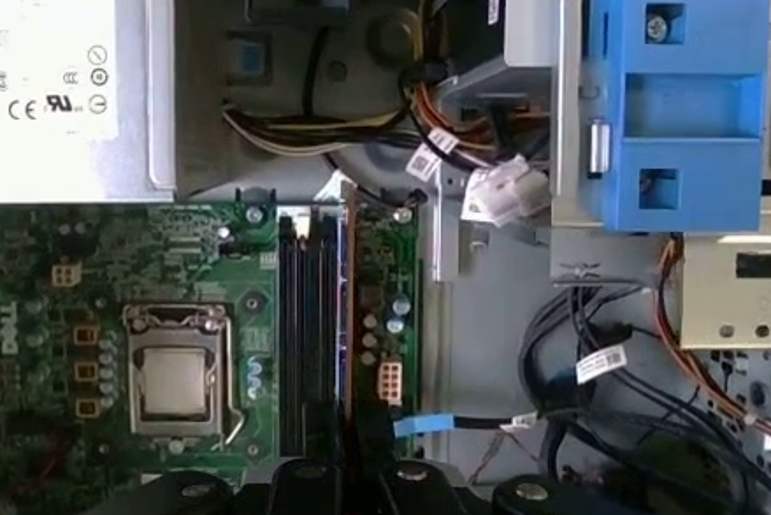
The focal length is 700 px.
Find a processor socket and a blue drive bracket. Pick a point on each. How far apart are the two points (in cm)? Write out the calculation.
Processor socket: pixel (176, 385), depth ≈ 34.1 cm
Blue drive bracket: pixel (685, 72), depth ≈ 18.0 cm
Offset across the image ≈ 20.1 cm
Depth offset = 34.1 - 18.0 = 16.1 cm
Straight-line distance = √(offset across the image² + depth offset²) = √(20.1² + 16.1²) = 25.8 cm
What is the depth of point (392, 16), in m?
0.341
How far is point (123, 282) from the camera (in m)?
0.343
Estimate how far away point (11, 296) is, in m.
0.344
